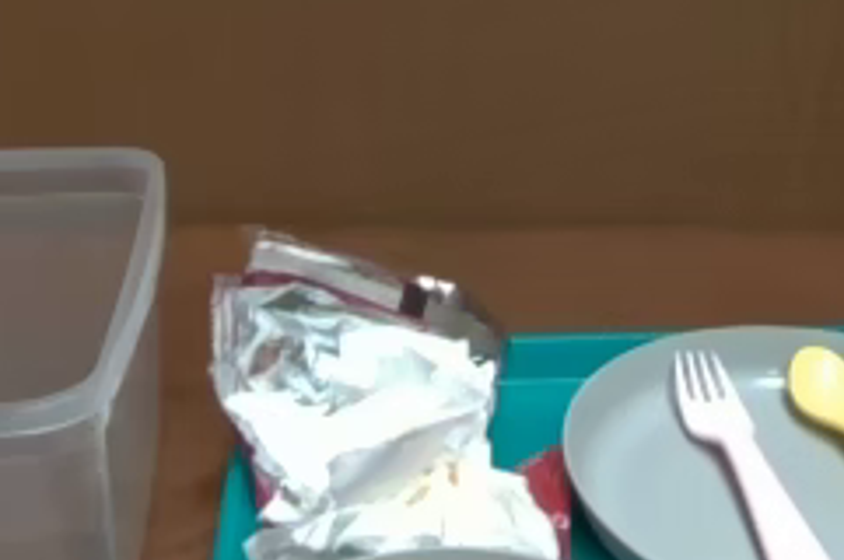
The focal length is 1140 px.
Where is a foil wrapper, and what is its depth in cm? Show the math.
Pixel: (358, 351)
Edge pixels: (240, 429), (495, 379)
Apparent size = sqrt((495 - 240)^2 + (429 - 379)^2) = 260 px
Physical size ≈ 8.6 cm
Distance = focal length * physical size / apparent size = 1140 * 8.6 / 260 = 37.7 cm
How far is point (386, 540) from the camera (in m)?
0.32
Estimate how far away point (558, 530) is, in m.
0.35
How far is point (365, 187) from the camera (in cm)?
61.5
